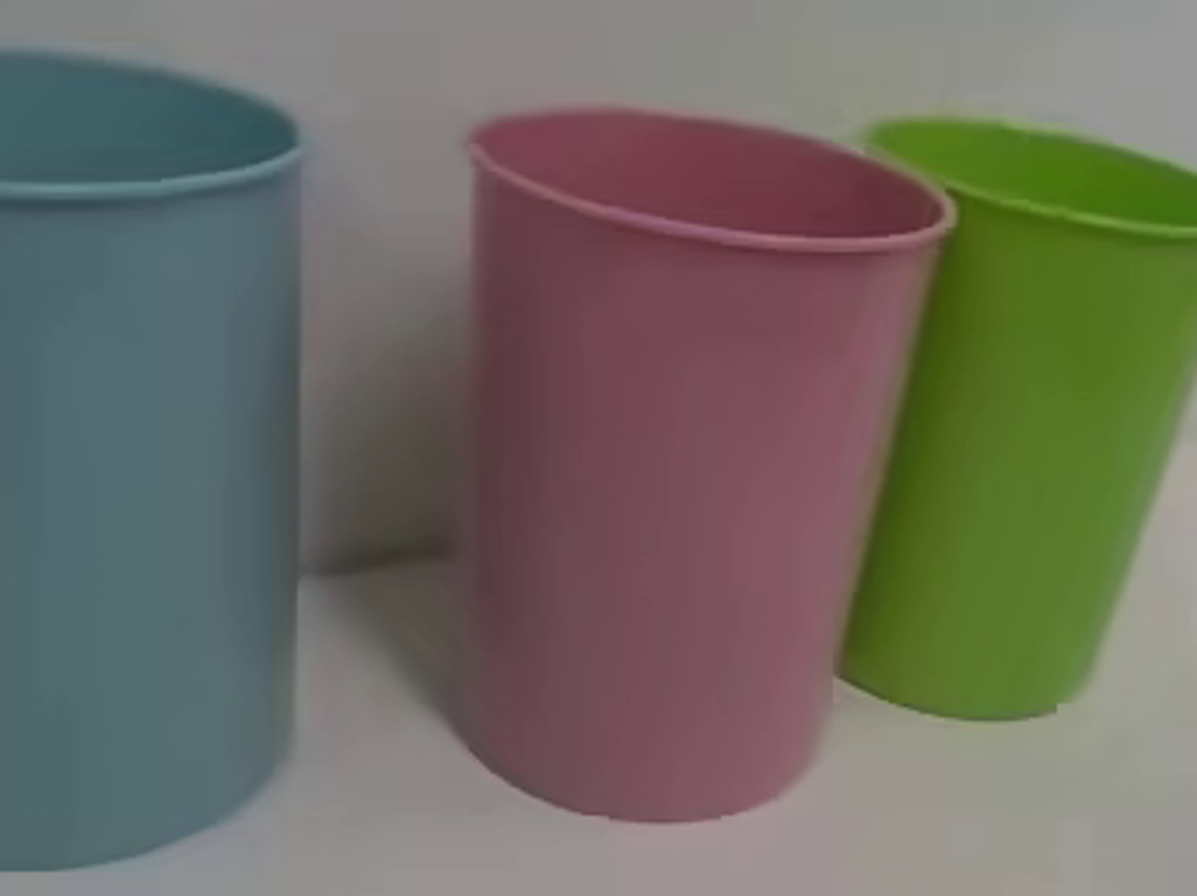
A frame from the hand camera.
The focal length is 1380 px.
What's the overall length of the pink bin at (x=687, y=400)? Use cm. 26.5 cm or so.
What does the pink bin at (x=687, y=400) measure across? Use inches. Around 5.6 in, I'd say.
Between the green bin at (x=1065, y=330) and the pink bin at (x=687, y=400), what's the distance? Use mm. Roughly 165 mm in a straight line.
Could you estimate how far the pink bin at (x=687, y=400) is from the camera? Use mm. Close to 421 mm.
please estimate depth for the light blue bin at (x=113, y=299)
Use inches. I'd say 14.1 in.
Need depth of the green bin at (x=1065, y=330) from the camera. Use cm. The camera is 50.9 cm from the green bin at (x=1065, y=330).
